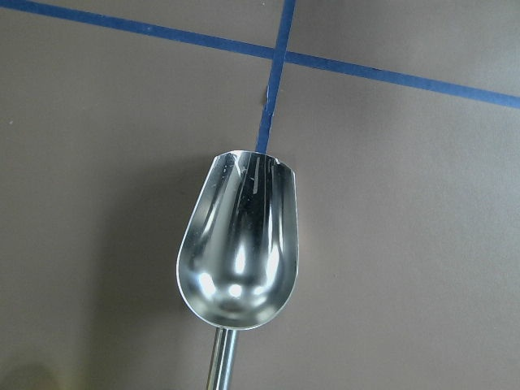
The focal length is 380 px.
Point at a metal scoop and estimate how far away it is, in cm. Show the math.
Location: (237, 262)
Opposite edges: (177, 270), (296, 270)
Apparent size = 296 - 177 = 119 px
Real size ≈ 9.8 cm
Distance = focal length · real size / apparent size = 380 · 9.8 / 119 = 31.3 cm
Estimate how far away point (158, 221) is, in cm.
34.4
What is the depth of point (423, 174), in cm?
34.7
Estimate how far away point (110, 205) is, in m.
0.342
